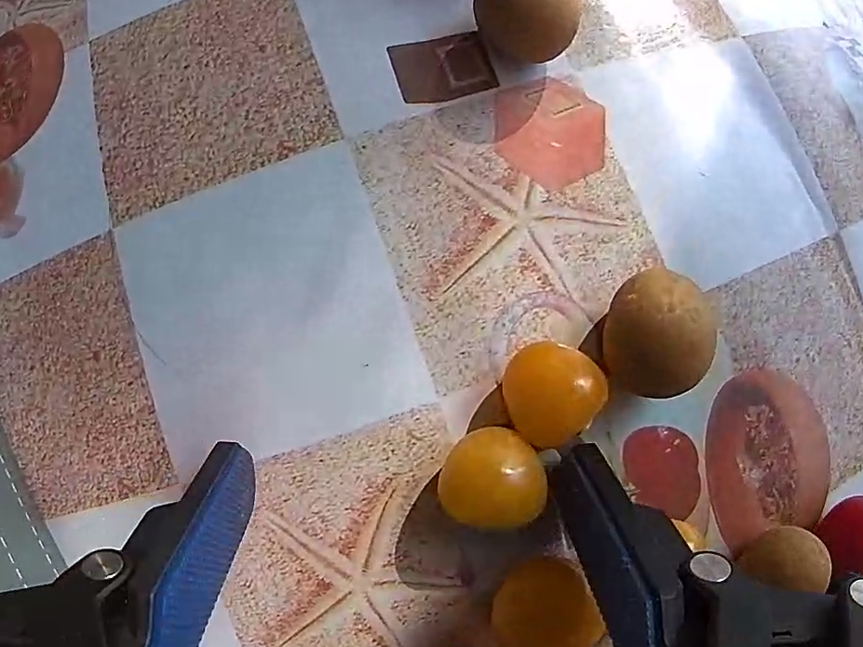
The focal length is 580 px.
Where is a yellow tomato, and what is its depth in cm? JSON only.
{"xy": [556, 387], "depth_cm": 10.9}
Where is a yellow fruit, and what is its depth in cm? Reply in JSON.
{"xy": [546, 618], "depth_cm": 9.7}
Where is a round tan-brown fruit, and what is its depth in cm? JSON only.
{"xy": [659, 324], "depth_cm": 10.6}
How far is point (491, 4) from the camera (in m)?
0.12
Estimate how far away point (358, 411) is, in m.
0.12
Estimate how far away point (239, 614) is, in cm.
11.6
